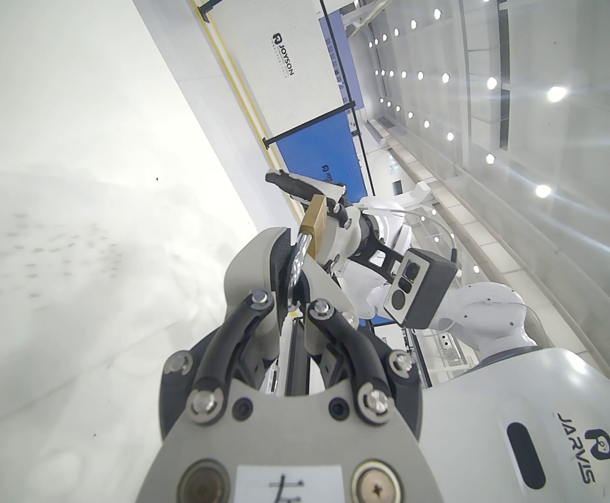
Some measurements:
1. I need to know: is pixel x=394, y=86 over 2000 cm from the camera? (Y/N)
N
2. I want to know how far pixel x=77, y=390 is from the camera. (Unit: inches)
roughly 8.0 in
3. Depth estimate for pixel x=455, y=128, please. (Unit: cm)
roughly 786.3 cm
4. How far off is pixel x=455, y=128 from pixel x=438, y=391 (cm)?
roughly 1040.4 cm
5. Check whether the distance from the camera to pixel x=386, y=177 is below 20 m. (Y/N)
Y
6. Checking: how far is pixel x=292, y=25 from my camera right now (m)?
roughly 2.188 m
